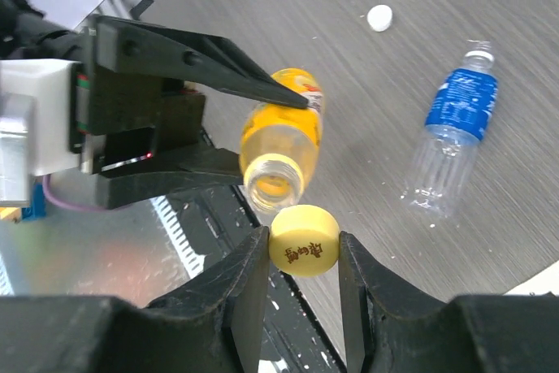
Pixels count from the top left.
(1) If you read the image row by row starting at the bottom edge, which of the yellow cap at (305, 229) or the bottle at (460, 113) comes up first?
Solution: the yellow cap
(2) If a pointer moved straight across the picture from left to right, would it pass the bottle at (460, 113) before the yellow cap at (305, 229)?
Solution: no
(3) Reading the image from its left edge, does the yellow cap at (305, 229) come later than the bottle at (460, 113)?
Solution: no
